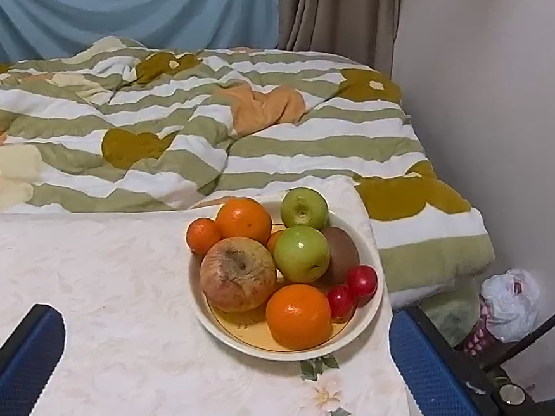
Using depth, how far is the green-and-white striped quilt near (319, 123) from the green apple near (302, 247)?
Answer: 671 mm.
Please check if the green apple near (302, 247)'s width goes beyond 110 mm. (Y/N)
Answer: N.
Of the two, the green-and-white striped quilt near (319, 123) and the green apple near (302, 247), which is closest to the camera?
Answer: The green apple.
